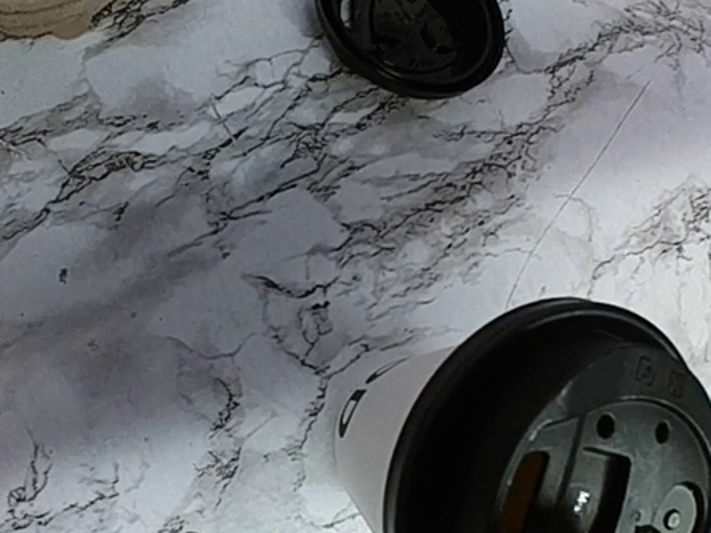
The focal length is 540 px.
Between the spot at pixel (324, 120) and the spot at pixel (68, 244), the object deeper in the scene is the spot at pixel (324, 120).
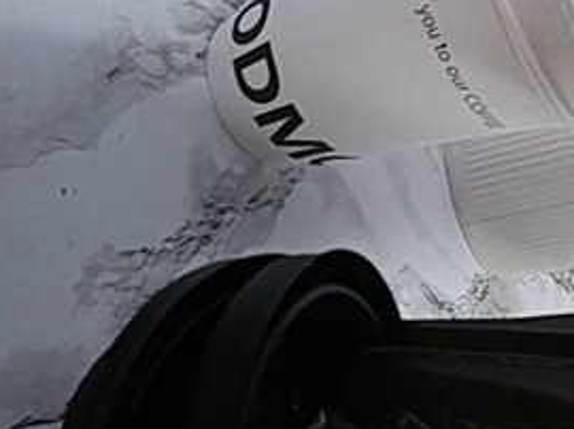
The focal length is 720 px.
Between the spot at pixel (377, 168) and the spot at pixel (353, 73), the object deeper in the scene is the spot at pixel (377, 168).
